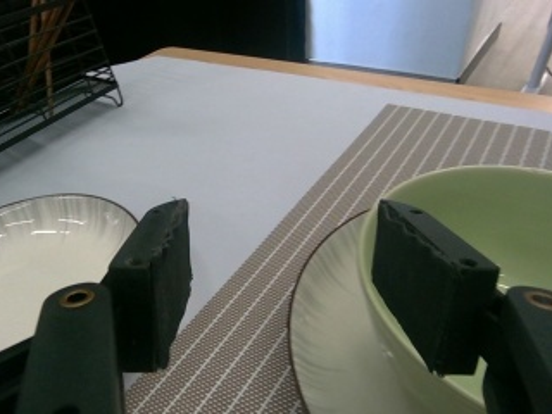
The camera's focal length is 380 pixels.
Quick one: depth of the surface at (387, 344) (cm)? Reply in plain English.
13.4 cm or so.
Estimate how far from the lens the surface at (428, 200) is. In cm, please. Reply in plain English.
Somewhere near 18.4 cm.
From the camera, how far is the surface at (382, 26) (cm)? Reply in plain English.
Depth: 169.7 cm.
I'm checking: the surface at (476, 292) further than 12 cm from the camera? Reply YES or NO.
NO
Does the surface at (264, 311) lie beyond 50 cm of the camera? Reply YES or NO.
NO
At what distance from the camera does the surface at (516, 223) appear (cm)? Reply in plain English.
I'd say 18.6 cm.
